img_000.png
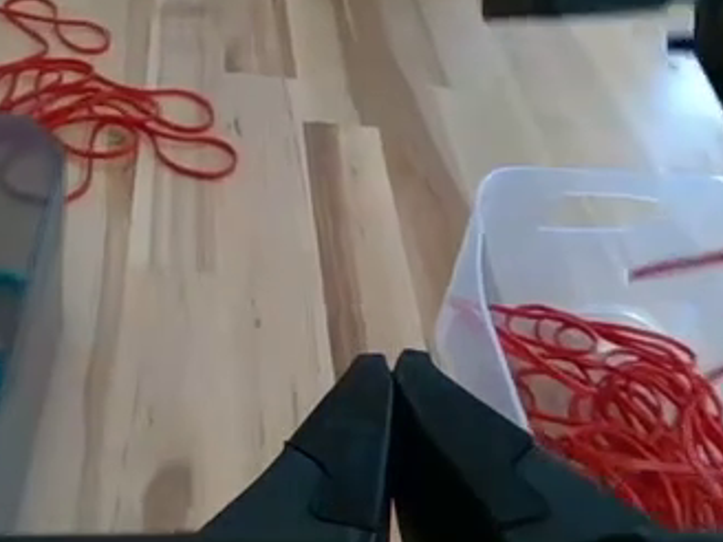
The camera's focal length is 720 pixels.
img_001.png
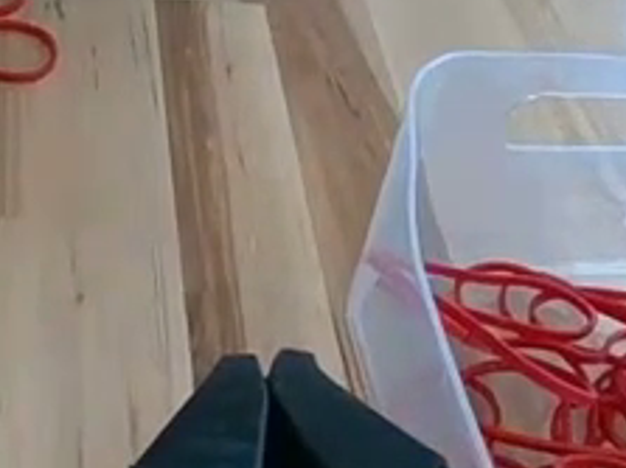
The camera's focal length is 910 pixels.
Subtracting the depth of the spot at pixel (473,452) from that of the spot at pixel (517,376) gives 7.9 centimetres.
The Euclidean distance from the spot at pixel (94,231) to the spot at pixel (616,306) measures 15.8 centimetres.
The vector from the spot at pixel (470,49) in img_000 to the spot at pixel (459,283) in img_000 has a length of 26.2 centimetres.
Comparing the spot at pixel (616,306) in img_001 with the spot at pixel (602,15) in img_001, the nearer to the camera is the spot at pixel (616,306) in img_001.
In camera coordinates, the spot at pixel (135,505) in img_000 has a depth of 24.4 centimetres.
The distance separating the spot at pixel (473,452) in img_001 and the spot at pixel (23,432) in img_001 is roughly 11.0 centimetres.
